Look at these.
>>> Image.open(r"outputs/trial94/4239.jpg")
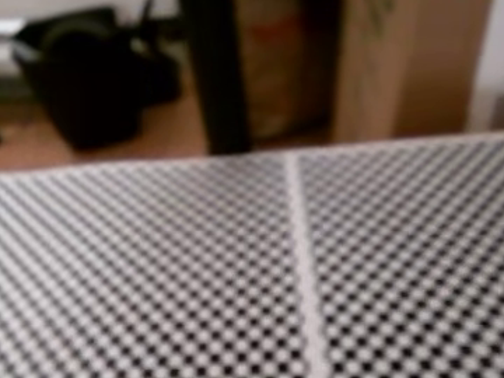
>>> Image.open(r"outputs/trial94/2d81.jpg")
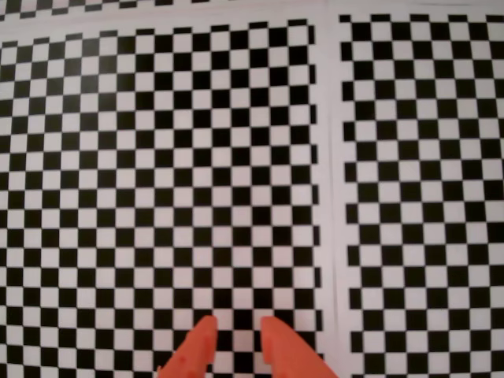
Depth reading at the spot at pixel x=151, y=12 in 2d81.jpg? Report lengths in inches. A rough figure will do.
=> It's roughly 4 inches from the lens.
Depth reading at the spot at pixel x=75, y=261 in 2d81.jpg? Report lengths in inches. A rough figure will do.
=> The camera is 4 inches from the spot at pixel x=75, y=261 in 2d81.jpg.
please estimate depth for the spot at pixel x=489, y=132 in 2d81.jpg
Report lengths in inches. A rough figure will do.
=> Roughly 3 inches.
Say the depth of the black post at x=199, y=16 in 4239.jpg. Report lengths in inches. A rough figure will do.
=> The black post at x=199, y=16 in 4239.jpg sits about 11 inches away.
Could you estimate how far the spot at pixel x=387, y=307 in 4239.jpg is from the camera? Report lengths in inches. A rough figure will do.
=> Roughly 10 inches.
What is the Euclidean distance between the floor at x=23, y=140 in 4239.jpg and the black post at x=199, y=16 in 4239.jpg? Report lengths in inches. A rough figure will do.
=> Best guess: 39 inches.
